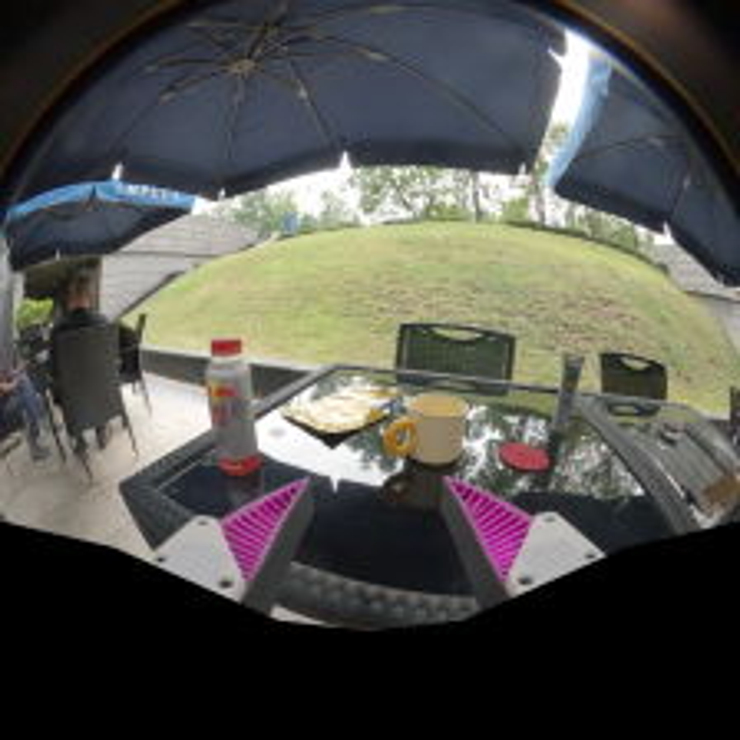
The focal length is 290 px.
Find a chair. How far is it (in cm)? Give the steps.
Position in the image: (457, 351)
Edges: (396, 342), (515, 356)
Apparent size = √((515 - 396)² + (356 - 342)²) = 120 px
Actual size ≈ 47.8 cm
Distance from the camera = focal length · actual size / apparent size = 290 · 47.8 / 120 = 115.5 cm
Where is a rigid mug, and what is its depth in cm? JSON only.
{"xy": [434, 427], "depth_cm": 37.6}
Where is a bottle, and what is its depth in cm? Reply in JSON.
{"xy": [229, 388], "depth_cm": 30.5}
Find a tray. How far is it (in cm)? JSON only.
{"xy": [341, 411], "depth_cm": 55.8}
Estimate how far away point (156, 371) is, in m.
2.999
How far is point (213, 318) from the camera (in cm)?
417.7
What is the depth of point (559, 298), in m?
3.307
